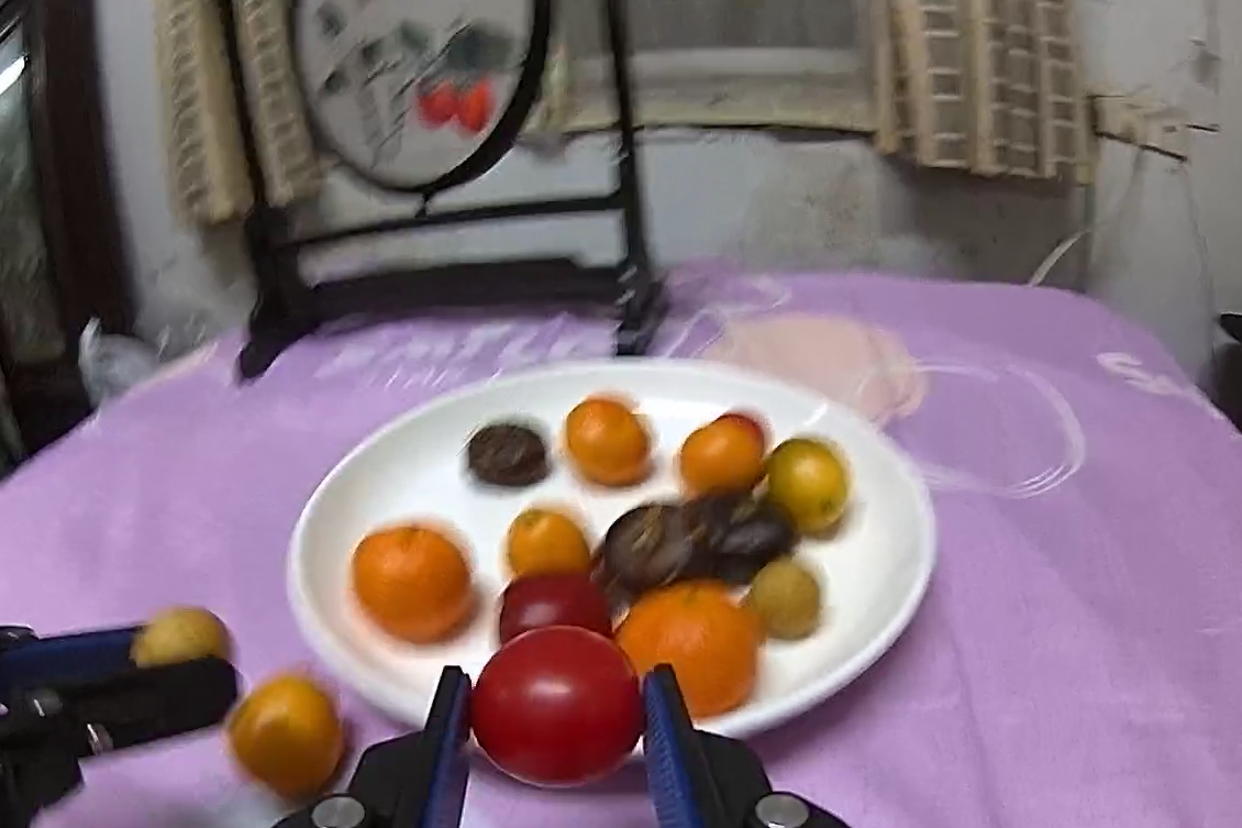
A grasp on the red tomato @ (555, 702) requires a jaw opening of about 1 inch.
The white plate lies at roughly 13 inches from the camera.
